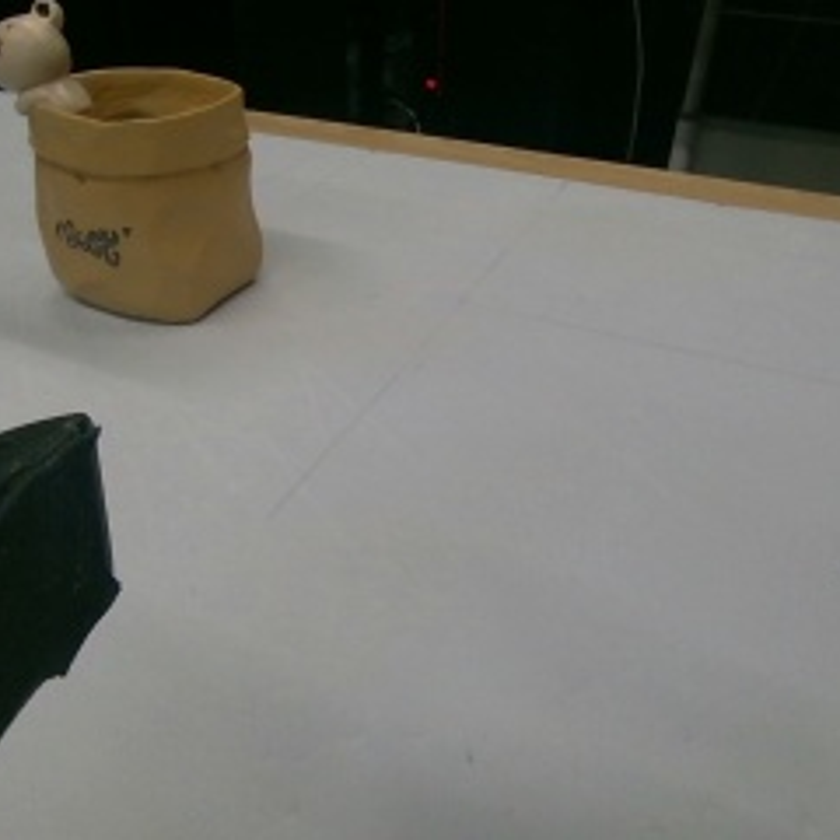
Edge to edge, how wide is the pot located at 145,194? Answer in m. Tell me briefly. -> The real-world width of the pot located at 145,194 is close to 0.080 m.
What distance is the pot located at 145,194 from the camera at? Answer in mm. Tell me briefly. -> From the lens, the pot located at 145,194 is about 259 mm away.
